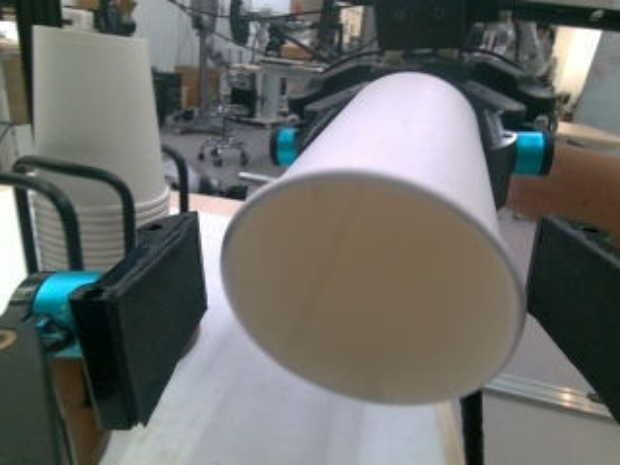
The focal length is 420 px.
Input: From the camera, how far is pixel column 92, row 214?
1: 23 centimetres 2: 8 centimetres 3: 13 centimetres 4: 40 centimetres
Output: 1
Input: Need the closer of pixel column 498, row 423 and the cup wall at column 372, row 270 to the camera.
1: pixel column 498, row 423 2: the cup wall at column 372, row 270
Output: 2
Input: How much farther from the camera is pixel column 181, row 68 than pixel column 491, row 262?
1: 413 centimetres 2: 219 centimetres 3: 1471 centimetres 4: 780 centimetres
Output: 1
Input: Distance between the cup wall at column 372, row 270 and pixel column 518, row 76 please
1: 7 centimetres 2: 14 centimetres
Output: 2
